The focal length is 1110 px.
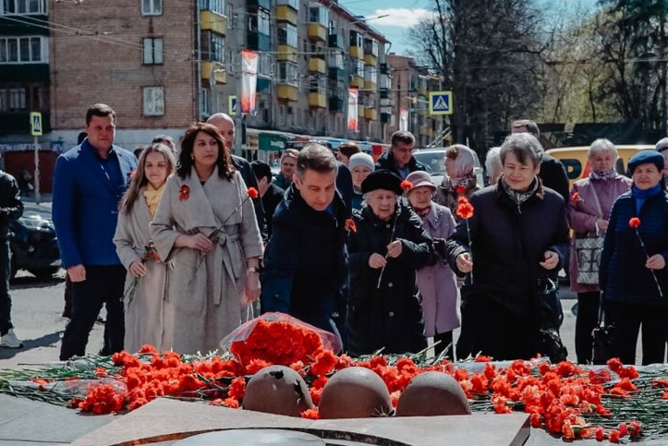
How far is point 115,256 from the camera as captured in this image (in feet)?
24.9

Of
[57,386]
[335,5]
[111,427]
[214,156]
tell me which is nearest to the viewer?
[111,427]

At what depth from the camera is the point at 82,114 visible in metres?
52.8

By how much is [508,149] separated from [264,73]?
6000 cm

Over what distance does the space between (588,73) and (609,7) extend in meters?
5.85

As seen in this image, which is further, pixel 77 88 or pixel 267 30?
pixel 267 30

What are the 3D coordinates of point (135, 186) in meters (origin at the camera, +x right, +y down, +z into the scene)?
(-1.27, -0.23, 7.11)

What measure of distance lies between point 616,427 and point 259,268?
305 centimetres

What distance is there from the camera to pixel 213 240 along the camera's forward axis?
21.6 feet

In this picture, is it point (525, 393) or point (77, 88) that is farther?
point (77, 88)

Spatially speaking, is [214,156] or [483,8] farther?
[483,8]

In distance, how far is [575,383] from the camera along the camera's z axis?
4.65 m

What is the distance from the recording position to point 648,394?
4.56m

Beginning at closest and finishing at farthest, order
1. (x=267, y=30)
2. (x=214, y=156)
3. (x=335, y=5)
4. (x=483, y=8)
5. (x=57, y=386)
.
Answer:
(x=57, y=386), (x=214, y=156), (x=483, y=8), (x=267, y=30), (x=335, y=5)

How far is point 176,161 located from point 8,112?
1915 inches

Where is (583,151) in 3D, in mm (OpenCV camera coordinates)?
(3710, -1056, 16572)

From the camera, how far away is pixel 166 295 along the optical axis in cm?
664

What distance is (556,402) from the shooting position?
4383 mm

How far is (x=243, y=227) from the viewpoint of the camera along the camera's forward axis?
21.9ft

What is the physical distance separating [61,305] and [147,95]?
39.4 m

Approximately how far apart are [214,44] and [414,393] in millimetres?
51394

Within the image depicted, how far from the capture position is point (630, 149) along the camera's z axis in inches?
626

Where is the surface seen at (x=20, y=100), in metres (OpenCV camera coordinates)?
(-15.06, -5.90, 53.78)
